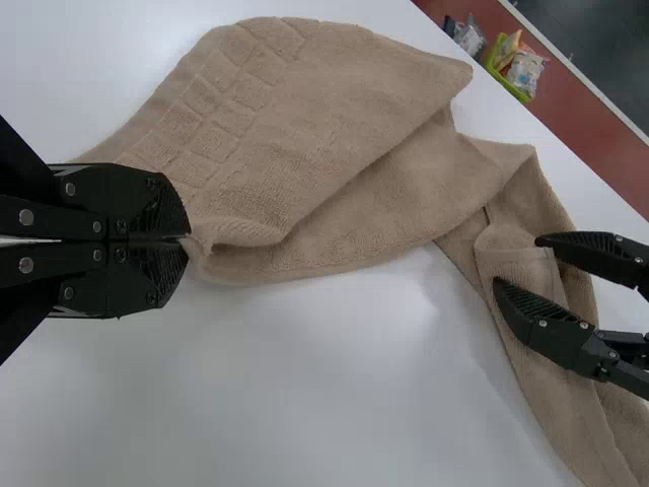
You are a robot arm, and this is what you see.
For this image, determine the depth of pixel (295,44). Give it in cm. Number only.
34

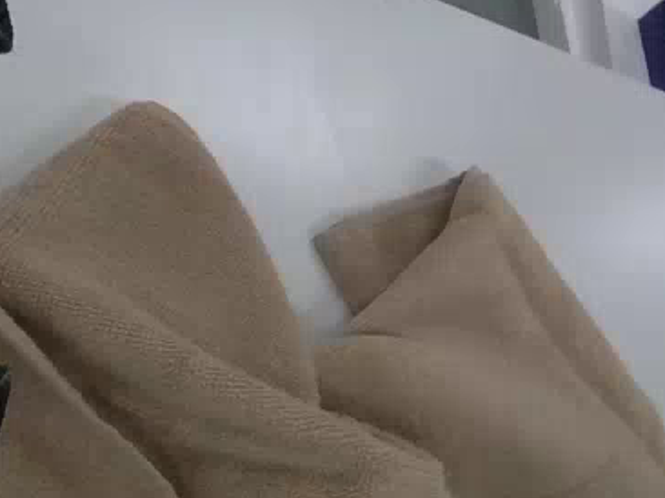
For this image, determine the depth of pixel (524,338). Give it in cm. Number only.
39

